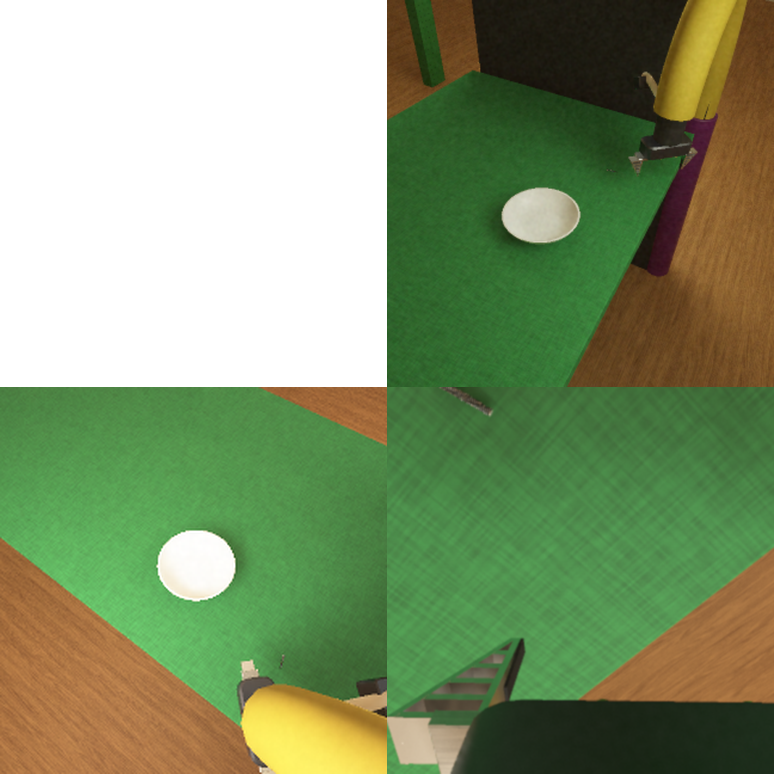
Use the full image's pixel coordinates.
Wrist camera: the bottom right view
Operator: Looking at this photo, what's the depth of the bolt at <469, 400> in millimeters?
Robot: 169mm
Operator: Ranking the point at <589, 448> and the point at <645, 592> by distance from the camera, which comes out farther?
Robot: The point at <645, 592>
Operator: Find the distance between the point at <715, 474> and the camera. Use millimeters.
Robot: 174mm
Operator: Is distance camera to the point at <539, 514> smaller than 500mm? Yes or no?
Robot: Yes
